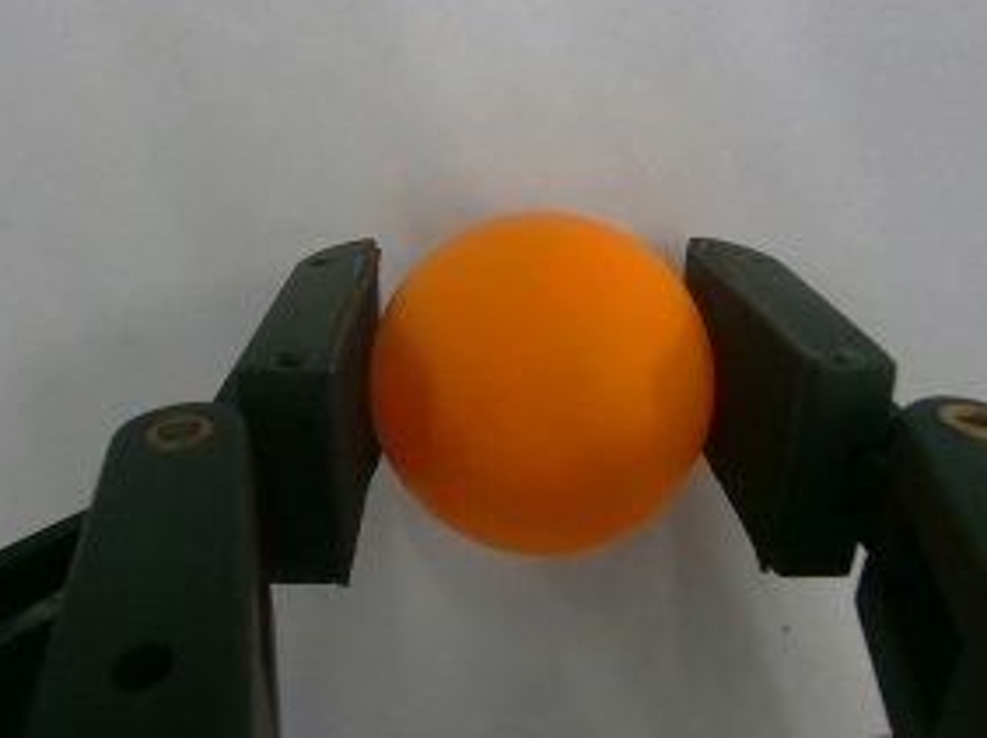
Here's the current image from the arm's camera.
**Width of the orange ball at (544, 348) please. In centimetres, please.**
3.7 cm

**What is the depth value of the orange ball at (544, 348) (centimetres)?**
7.7 cm

